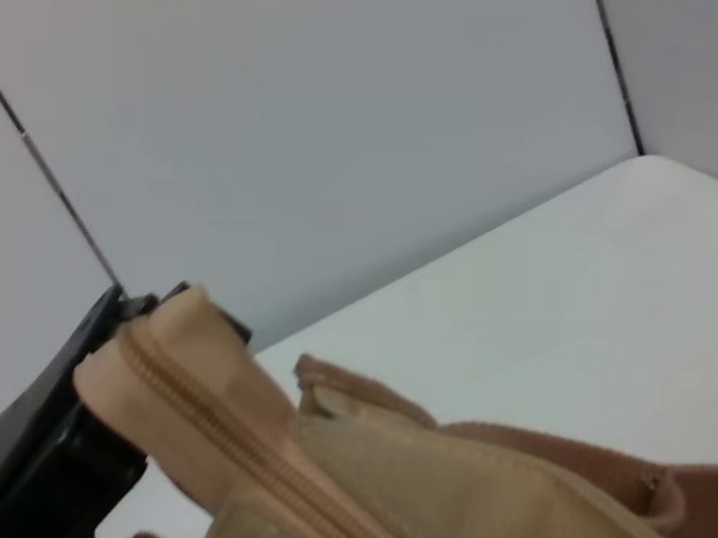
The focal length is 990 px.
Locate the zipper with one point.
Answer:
(287, 494)

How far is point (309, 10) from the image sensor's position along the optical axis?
26.72 inches

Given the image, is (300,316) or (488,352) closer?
(488,352)

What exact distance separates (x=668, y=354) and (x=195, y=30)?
365 mm

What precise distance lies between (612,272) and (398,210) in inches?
7.33

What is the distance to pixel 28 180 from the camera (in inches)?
26.40

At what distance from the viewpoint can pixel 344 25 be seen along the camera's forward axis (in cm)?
68.9

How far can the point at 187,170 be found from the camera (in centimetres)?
69.8

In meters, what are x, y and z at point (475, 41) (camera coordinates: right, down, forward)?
(0.084, -0.165, 0.720)

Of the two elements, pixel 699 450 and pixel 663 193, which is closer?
pixel 699 450

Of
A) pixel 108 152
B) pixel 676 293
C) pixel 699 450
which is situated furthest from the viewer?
pixel 108 152

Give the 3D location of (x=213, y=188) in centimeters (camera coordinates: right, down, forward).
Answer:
(-10.4, -5.7, 70.8)

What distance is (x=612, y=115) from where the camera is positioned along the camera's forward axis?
774 mm

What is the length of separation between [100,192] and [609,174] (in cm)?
37.1

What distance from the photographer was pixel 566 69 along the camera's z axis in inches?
29.45

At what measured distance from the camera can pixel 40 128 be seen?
0.660 m

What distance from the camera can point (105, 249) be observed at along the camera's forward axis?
703 mm

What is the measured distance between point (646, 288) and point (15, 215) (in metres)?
0.417
